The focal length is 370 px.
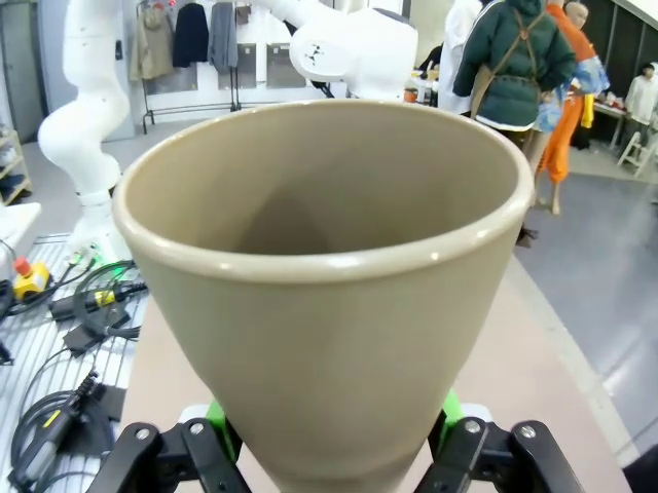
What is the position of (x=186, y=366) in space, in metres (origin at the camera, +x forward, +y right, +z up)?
(0.434, -0.182, -0.136)

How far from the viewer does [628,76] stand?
3554 mm

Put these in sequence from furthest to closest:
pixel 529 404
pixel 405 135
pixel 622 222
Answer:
pixel 622 222
pixel 529 404
pixel 405 135

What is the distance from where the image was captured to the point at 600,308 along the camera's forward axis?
1.703 metres

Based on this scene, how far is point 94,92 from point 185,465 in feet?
2.454

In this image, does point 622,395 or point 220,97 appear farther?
point 220,97

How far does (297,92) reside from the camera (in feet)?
12.034

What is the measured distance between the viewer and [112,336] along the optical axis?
0.613 meters

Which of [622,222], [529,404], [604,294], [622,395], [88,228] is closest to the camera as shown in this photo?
[529,404]

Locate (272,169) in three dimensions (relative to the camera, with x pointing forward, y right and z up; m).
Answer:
(0.112, -0.018, 0.027)

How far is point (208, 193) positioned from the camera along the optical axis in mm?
101

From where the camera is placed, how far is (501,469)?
83 millimetres

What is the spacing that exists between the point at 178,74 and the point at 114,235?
335.1 cm

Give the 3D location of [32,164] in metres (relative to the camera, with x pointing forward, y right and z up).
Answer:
(2.984, -3.199, 1.004)

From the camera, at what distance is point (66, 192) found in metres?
2.504

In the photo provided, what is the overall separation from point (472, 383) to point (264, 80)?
12.420 ft

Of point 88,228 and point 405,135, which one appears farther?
point 88,228

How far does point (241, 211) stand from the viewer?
112 millimetres

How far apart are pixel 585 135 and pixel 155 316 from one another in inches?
191.21

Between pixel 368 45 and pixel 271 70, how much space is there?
11.582 ft

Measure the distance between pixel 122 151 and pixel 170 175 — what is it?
363.3cm

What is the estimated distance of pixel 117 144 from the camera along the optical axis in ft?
10.486
